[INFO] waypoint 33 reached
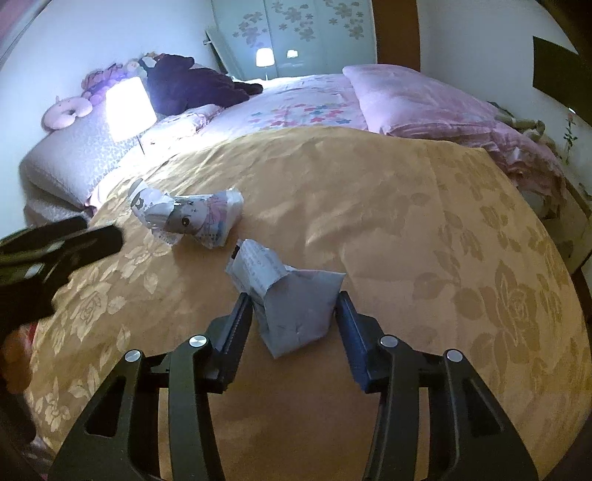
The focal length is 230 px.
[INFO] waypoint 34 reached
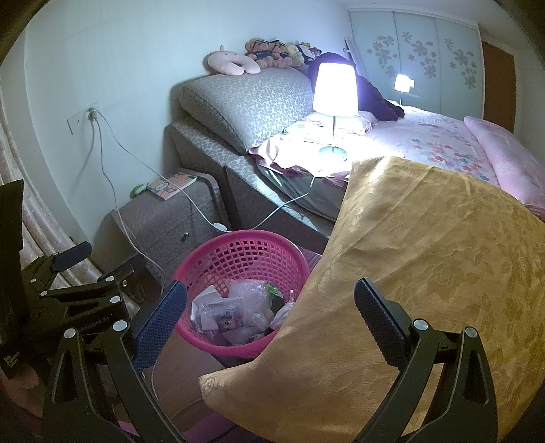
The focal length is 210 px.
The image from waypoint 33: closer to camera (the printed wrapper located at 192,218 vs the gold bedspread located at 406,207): the printed wrapper
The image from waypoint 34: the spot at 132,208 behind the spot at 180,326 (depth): 22.4 inches
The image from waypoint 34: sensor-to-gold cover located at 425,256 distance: 7.3 inches
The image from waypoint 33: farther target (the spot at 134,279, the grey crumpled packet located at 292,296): the spot at 134,279
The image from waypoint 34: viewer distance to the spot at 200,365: 26.3 inches
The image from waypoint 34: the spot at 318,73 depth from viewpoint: 22.0 inches
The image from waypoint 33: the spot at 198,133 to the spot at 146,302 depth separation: 27.9 inches
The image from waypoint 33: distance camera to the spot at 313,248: 6.4 inches
